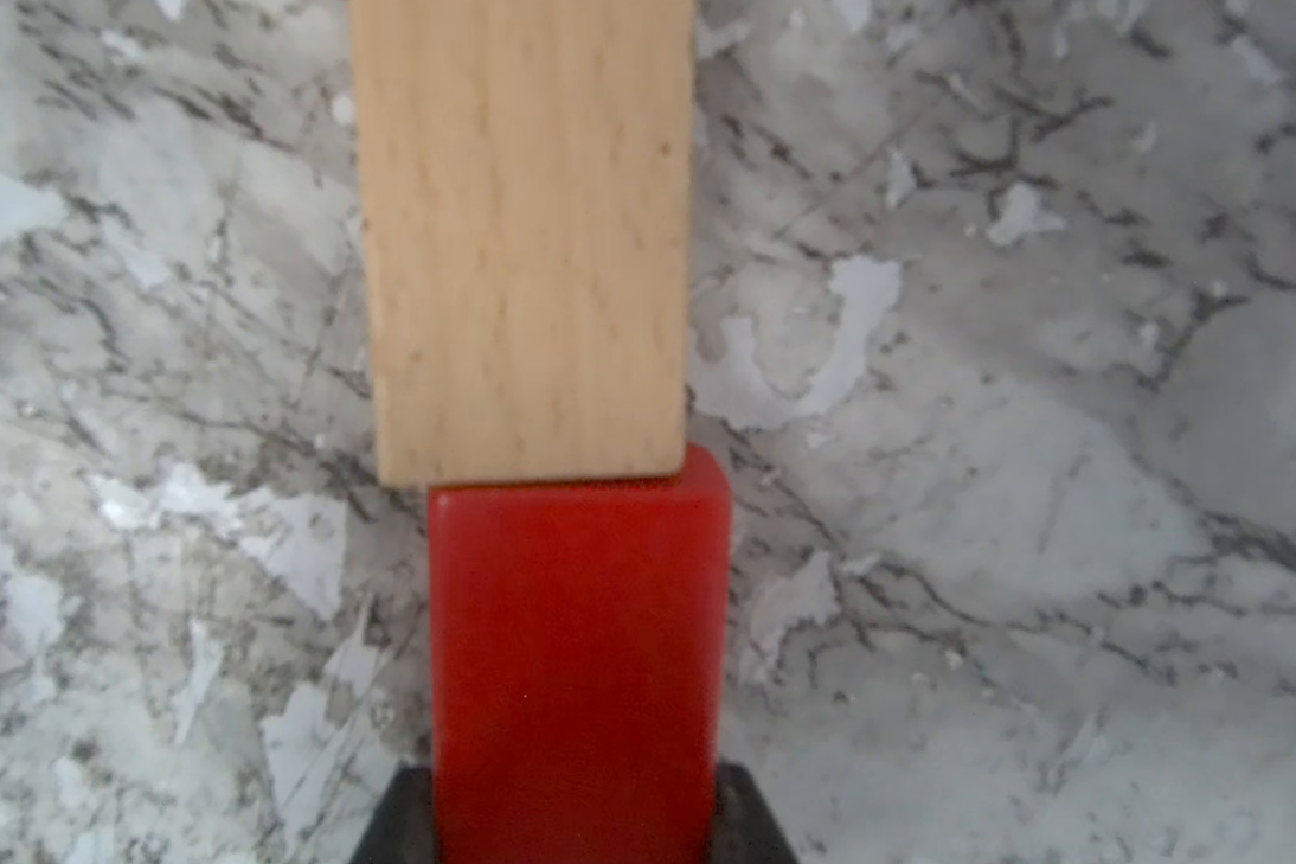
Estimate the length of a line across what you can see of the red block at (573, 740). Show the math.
Real size ≈ 2.8 cm
Edges: (435, 743), (716, 737)
Size in the image = √((716 - 435)² + (743 - 737)²) = 281 px
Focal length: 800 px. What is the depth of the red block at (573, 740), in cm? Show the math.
Depth = focal length × real size / size in the image = 800 × 2.8 / 281 = 8.0 cm
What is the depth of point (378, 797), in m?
0.098
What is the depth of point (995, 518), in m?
0.098
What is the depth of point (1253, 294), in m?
0.095
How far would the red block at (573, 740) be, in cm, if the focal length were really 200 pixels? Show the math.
Depth = focal length × real size / size in the image = 200 × 2.8 / 281 = 2.0 cm
